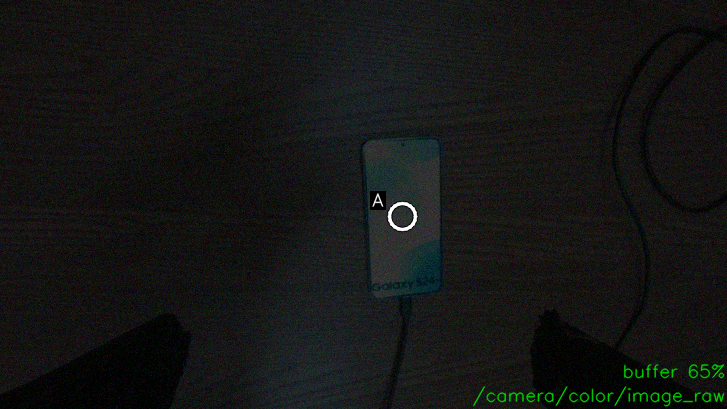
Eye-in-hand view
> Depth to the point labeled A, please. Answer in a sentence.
The point labeled A lies at roughly 0.356 m from the camera.
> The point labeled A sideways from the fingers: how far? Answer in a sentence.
Laterally, the point labeled A lies away from the gripper tips by 0.037 m right.
